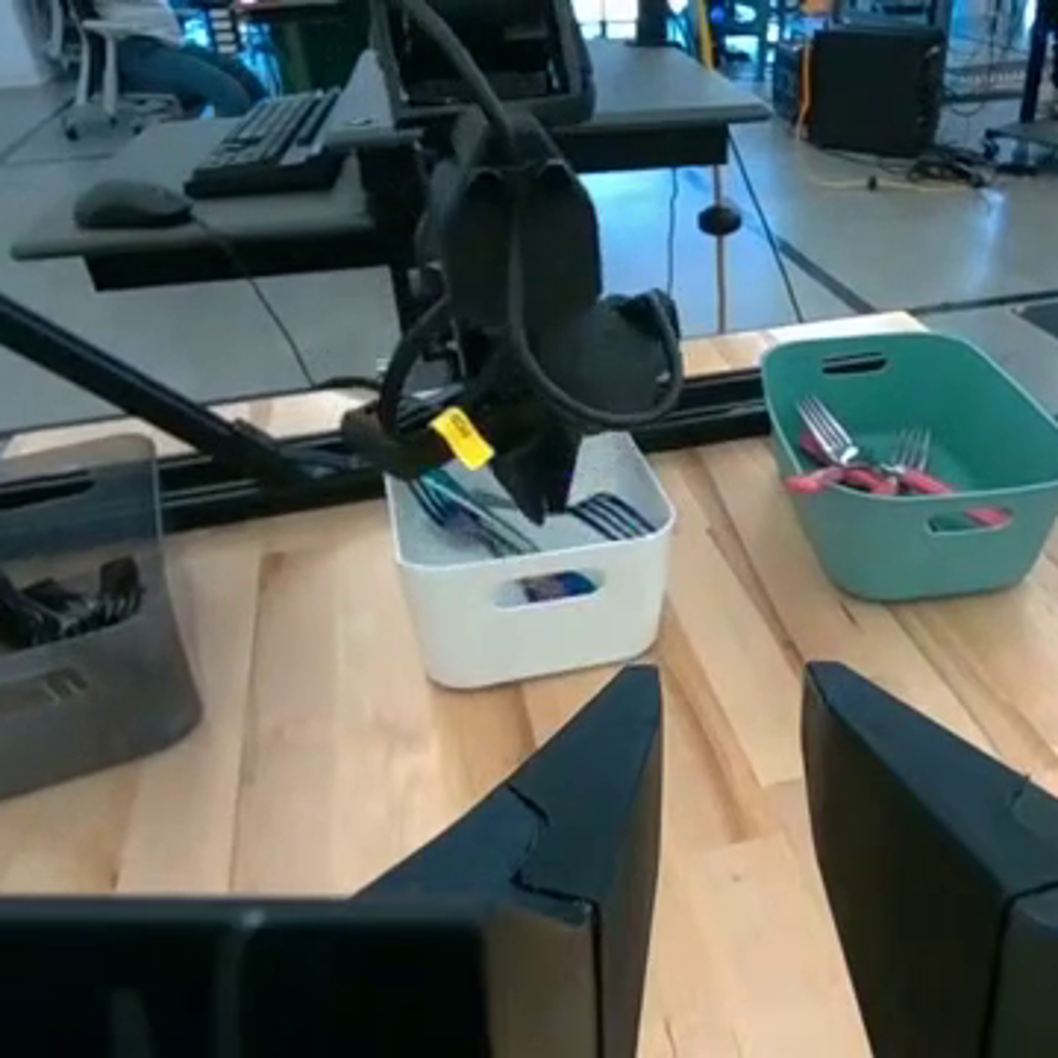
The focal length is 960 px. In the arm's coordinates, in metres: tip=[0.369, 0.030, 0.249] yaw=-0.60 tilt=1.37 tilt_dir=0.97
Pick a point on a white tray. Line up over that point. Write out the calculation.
White tray: at (556, 601)
Where the gripper would land: below the image
Gap right in the image ≈ -0.061 m
Gap up in the image ≈ 0.281 m
Image right, in the arm's axes = (cos(yaw), sin(yaw)) = (cos(-0.60), sin(-0.60)) = (0.825, -0.565)
Image up, in the arm's axes = (-sin(yaw), cos(yaw)) = (0.565, 0.825)
Move = gap right · image right + gap up · image up = -0.061 · (0.825, -0.565) + 0.281 · (0.565, 0.825) = (0.108, 0.266) m
Goal = tip + move = (0.369, 0.030) + (0.108, 0.266) = (0.477, 0.296) m
Length of the move = √(0.108² + 0.266²) = 0.287 m
Lined up already (within 0.02 m)? 0.287 ≥ 0.02, so no
